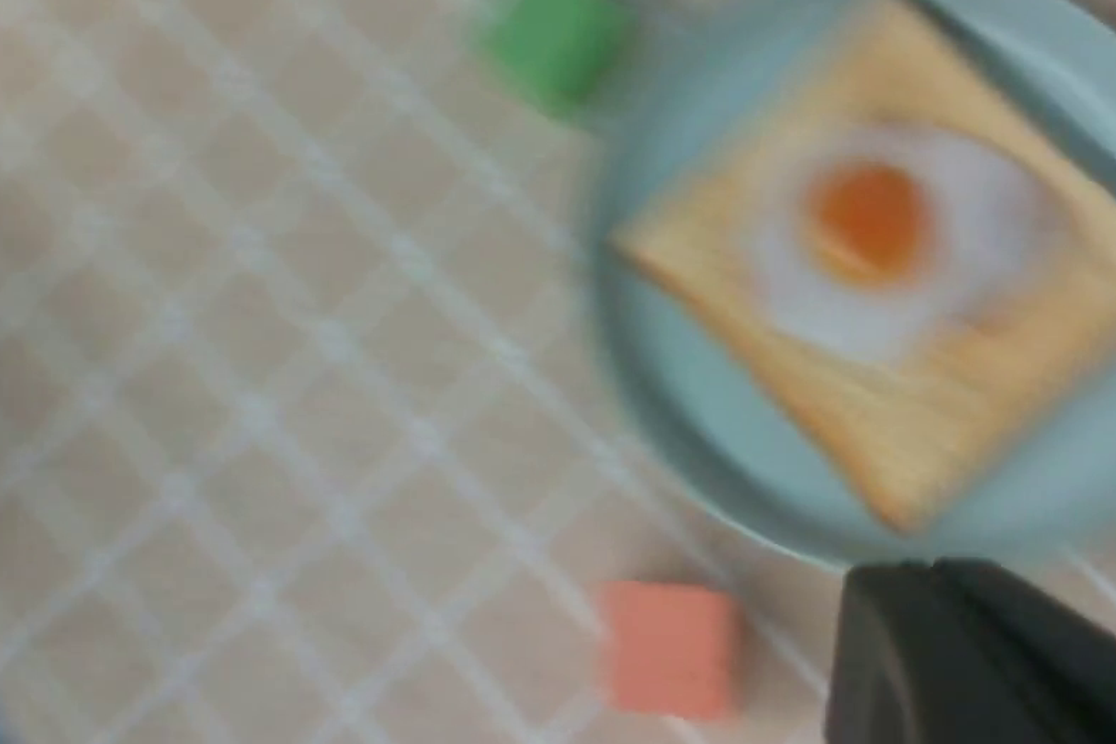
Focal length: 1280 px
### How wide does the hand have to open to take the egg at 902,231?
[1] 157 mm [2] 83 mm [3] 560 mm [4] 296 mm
2

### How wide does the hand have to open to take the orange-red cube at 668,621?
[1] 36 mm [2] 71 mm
1

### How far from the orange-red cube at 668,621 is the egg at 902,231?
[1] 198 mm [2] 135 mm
2

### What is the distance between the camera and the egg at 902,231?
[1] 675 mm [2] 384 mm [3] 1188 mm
2

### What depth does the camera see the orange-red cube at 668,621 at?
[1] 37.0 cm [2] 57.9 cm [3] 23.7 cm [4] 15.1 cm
1

